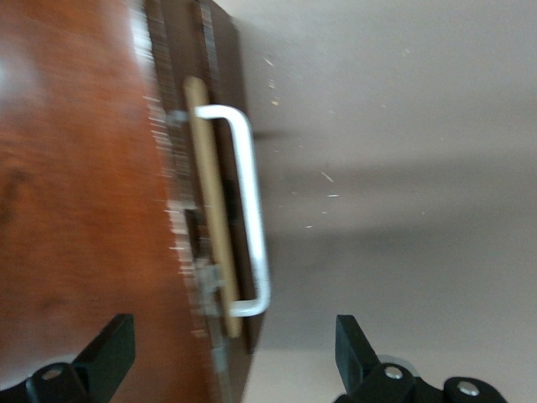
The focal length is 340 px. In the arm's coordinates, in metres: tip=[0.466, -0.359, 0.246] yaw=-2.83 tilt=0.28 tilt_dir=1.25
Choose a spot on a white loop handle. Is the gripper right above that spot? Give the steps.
White loop handle: pixel (249, 208)
Spot straight below the gripper: (263, 241)
Offset right in the picture ≈ -0.010 m
Offset up in the picture ≈ 0.025 m
Picture right, in the arm's axes = (cos(yaw), sin(yaw)) = (cos(-2.83), sin(-2.83)) = (-0.952, -0.307)
Picture up, in the arm's axes = (-sin(yaw), cos(yaw)) = (0.307, -0.952)
Move = offset right × picture right + offset up × picture up = -0.010 × (-0.952, -0.307) + 0.025 × (0.307, -0.952) = (0.017, -0.021) m
Goal = tip + move = (0.466, -0.359) + (0.017, -0.021) = (0.483, -0.380) m
Distance to move = √(0.017² + (-0.021)²) = 0.027 m
Lined up (within 0.02 m)? 0.027 ≥ 0.02, so no
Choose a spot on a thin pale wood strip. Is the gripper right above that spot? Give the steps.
Thin pale wood strip: pixel (210, 199)
Spot straight below the gripper: (263, 241)
Offset right in the picture ≈ -0.037 m
Offset up in the picture ≈ 0.032 m
Picture right, in the arm's axes = (cos(yaw), sin(yaw)) = (cos(-2.83), sin(-2.83)) = (-0.952, -0.307)
Picture up, in the arm's axes = (-sin(yaw), cos(yaw)) = (0.307, -0.952)
Move = offset right × picture right + offset up × picture up = -0.037 × (-0.952, -0.307) + 0.032 × (0.307, -0.952) = (0.045, -0.019) m
Goal = tip + move = (0.466, -0.359) + (0.045, -0.019) = (0.511, -0.378) m
Distance to move = √(0.045² + (-0.019)²) = 0.049 m
Lined up (within 0.02 m)? 0.049 ≥ 0.02, so no
